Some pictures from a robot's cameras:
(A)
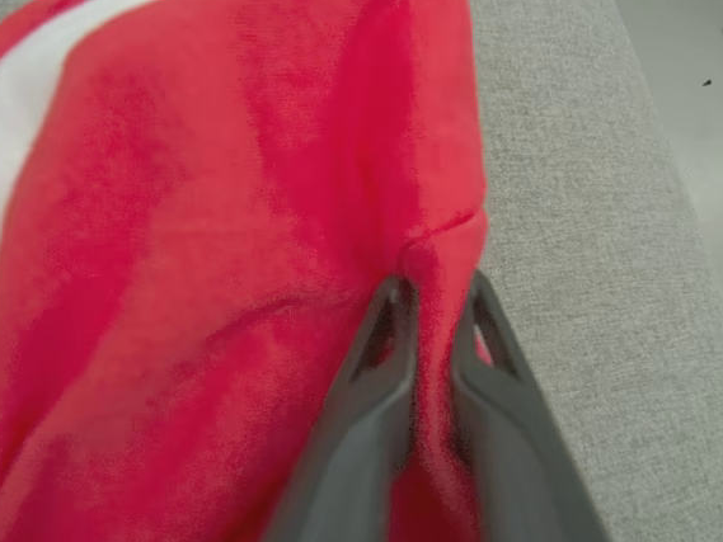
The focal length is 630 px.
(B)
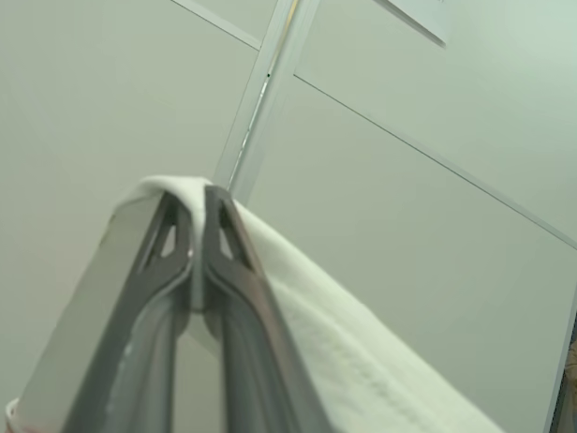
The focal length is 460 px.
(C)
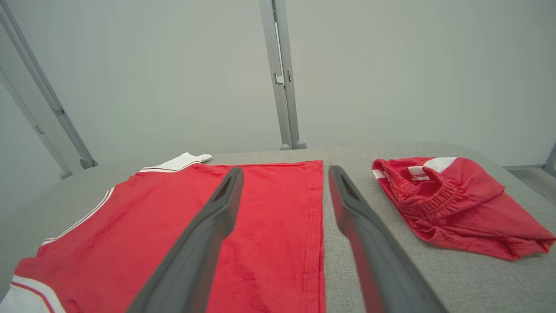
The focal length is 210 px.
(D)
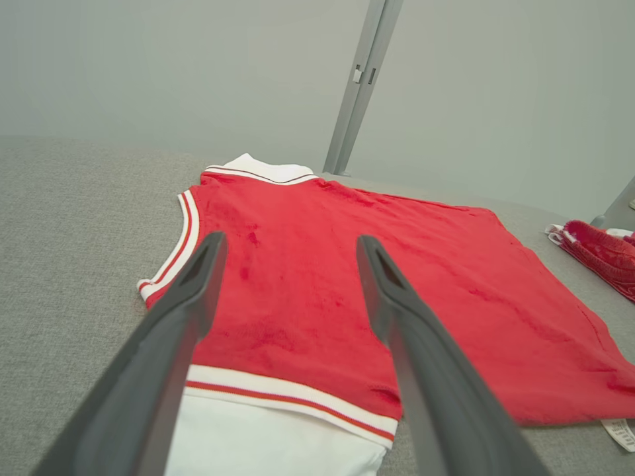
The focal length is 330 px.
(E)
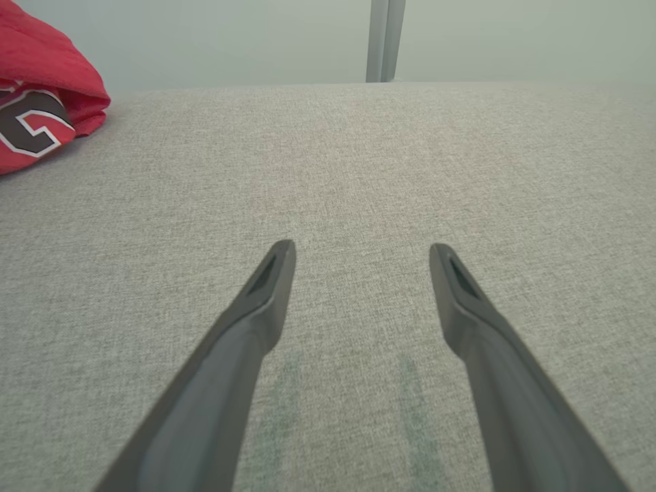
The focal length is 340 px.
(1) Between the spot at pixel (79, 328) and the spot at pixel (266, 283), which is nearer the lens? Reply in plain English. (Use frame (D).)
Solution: The spot at pixel (79, 328), it seems.
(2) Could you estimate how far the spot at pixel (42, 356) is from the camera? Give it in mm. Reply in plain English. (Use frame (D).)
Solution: Maybe 171 millimeters.
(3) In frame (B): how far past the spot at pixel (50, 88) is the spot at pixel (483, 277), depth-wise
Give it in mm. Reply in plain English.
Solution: Close to 412 millimeters.
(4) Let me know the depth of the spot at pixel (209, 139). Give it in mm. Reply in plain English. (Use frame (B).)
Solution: Somewhere near 705 millimeters.
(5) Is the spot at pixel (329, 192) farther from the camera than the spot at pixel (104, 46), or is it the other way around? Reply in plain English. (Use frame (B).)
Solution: The spot at pixel (329, 192) is the farther one.
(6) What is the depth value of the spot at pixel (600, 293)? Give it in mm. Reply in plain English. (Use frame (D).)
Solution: 407 millimeters, roughly.
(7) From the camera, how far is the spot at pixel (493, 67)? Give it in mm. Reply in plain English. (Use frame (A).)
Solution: It's 206 millimeters away.
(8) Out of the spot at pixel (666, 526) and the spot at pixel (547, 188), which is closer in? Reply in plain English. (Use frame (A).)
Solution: I'd say the spot at pixel (666, 526).
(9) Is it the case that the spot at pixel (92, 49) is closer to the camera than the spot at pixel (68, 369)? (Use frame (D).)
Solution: No.
